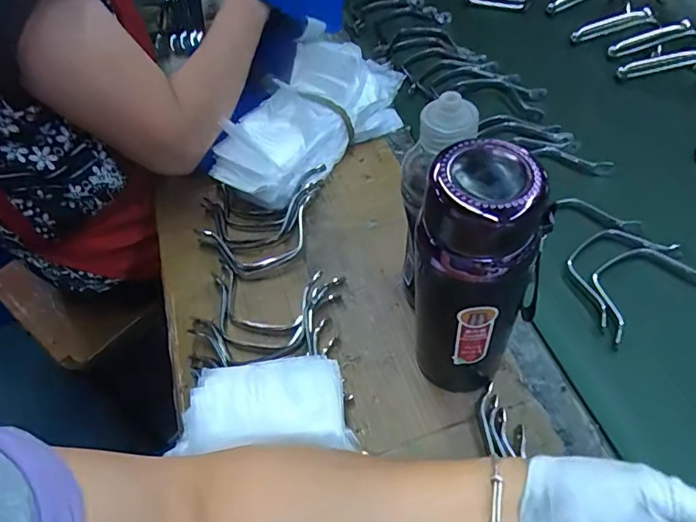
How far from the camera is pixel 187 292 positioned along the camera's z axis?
54.8 cm

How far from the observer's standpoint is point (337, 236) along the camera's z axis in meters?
0.56

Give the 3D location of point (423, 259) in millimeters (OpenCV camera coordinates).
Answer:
(53, -1, 342)

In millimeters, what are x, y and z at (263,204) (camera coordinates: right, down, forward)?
(-99, -66, 569)

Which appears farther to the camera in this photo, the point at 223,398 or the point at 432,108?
the point at 223,398

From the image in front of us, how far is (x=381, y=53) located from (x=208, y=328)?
52.2 cm

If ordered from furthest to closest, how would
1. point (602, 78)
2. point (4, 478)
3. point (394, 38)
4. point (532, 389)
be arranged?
point (394, 38)
point (602, 78)
point (532, 389)
point (4, 478)

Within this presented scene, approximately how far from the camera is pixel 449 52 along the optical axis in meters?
0.77

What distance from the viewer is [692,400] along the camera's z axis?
436 millimetres

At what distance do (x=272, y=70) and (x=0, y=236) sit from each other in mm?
395

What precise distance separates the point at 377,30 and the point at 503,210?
27.64 inches

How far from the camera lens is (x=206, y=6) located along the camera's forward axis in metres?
0.90

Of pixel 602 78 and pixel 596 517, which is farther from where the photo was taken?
pixel 602 78

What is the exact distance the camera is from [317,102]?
1.918 ft

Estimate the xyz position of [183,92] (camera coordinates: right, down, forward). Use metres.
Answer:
(-0.188, -0.191, 0.554)

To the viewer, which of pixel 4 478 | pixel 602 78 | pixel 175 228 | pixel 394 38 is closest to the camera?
pixel 4 478

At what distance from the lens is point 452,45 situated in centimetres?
78.5

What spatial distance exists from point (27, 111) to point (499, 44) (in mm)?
661

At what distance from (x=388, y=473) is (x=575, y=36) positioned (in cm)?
74.8

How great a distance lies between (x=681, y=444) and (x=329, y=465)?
327mm

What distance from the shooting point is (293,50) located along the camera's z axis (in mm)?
644

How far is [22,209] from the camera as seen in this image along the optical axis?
54.7cm

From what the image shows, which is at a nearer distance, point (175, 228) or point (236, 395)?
point (236, 395)
